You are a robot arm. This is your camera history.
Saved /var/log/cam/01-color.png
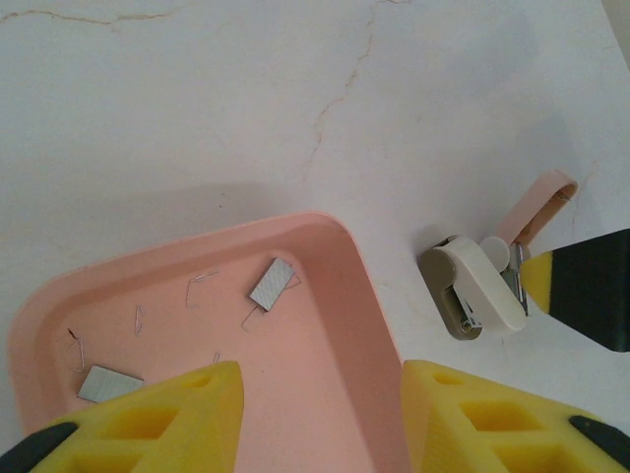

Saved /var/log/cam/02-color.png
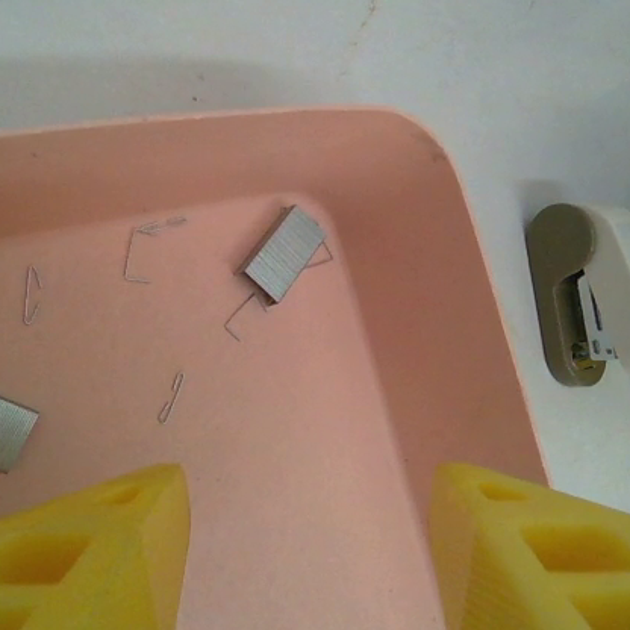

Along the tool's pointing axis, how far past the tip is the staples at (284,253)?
7.3cm.
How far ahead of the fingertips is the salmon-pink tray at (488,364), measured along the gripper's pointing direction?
5.3cm.
